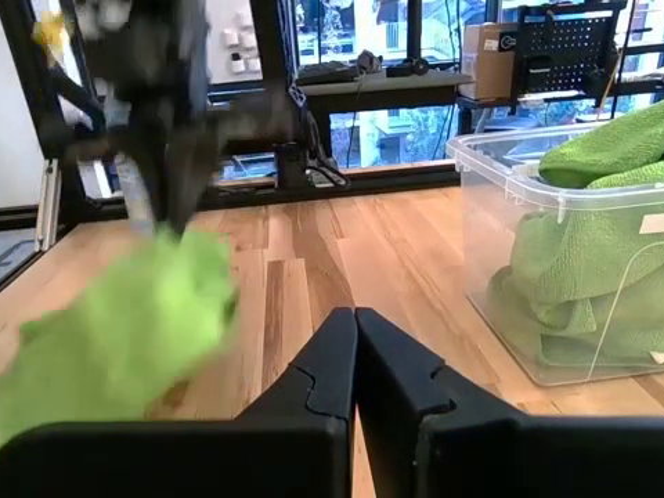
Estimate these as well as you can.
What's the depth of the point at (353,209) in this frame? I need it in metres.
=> The camera is 0.694 metres from the point at (353,209).
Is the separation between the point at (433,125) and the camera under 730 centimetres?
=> Yes
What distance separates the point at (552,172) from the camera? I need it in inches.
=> 14.1 inches from the camera.
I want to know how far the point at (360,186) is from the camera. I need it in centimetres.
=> Somewhere near 76.1 centimetres.
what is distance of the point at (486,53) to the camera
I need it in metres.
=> I'd say 2.323 metres.
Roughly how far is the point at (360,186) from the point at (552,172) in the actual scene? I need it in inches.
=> Roughly 16.7 inches in a straight line.
